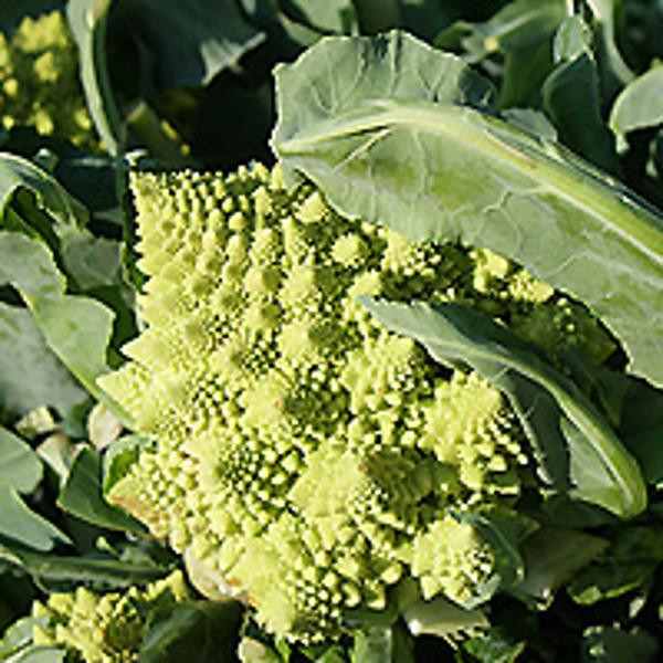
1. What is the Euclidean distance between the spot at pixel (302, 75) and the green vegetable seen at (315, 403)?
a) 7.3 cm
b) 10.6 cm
b
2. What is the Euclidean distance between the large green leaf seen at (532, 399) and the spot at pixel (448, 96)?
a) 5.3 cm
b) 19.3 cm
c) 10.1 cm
c
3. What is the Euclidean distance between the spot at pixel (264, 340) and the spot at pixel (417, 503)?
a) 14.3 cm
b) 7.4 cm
b
